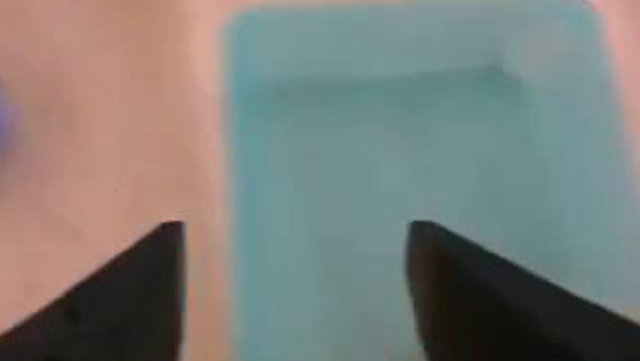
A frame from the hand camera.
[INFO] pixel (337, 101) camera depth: 0.357 metres
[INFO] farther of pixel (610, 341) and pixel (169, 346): Pixel (169, 346)
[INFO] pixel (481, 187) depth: 0.343 metres
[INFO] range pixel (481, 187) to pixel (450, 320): 0.260 metres
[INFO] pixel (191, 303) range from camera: 0.319 metres
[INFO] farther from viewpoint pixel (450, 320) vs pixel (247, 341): Pixel (247, 341)
